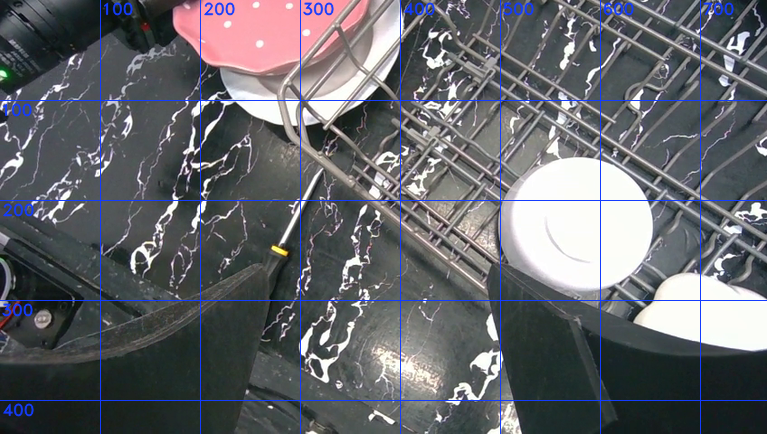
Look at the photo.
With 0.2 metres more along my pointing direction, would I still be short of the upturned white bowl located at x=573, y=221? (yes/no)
No.
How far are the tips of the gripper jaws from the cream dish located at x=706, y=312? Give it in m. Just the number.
0.251
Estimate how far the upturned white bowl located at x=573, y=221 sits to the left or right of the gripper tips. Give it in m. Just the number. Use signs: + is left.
-0.134
